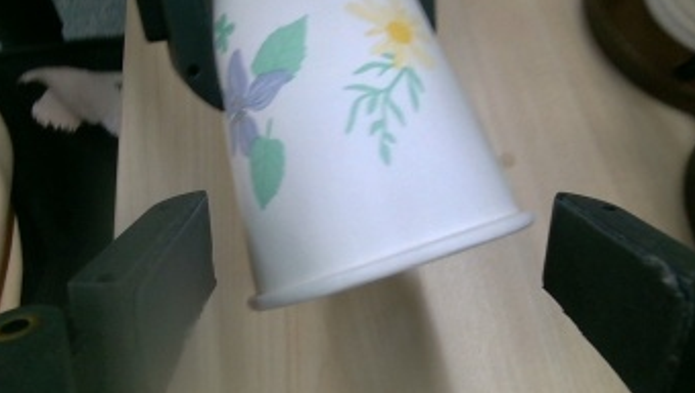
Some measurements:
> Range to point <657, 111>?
18.6 centimeters from the camera.
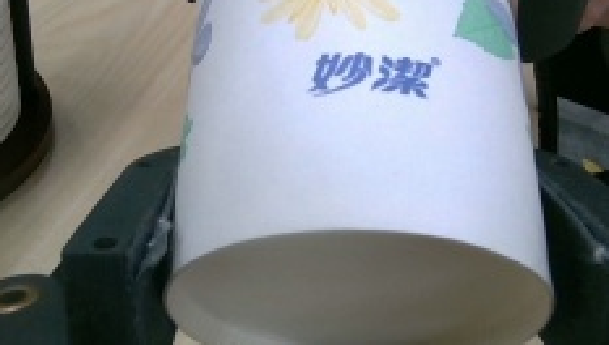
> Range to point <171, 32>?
31.0 centimeters from the camera.
